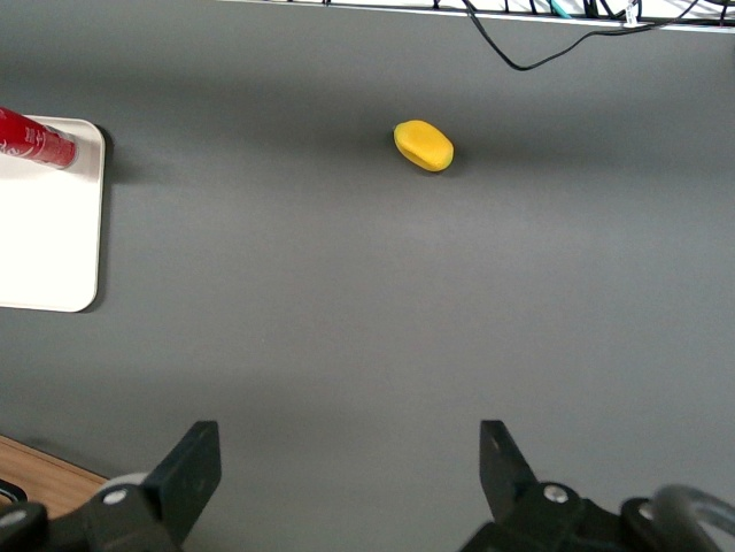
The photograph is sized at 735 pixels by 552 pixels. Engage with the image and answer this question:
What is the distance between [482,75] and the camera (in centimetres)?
59.3

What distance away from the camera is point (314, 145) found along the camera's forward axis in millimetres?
597

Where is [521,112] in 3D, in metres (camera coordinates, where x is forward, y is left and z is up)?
(0.596, -0.192, 0.209)

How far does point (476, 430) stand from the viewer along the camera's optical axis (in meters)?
0.657

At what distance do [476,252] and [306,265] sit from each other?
0.228 metres

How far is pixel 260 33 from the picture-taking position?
0.587 meters

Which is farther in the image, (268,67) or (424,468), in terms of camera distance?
(424,468)

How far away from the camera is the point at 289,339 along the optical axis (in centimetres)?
61.9

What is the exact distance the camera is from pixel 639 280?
61.5 centimetres

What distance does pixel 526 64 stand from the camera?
59.2cm

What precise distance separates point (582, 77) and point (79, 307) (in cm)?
72.6

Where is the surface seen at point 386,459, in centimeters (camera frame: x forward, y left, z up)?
(63.5, -1.6, -26.0)

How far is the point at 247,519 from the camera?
2.116 ft

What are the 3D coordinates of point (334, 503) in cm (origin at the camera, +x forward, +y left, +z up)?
(64.2, 5.6, -32.3)

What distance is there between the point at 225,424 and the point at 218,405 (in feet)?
0.123

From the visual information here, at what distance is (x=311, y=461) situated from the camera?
2.083 ft

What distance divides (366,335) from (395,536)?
0.292 metres

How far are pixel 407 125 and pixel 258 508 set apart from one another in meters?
0.558

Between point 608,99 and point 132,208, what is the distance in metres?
0.638
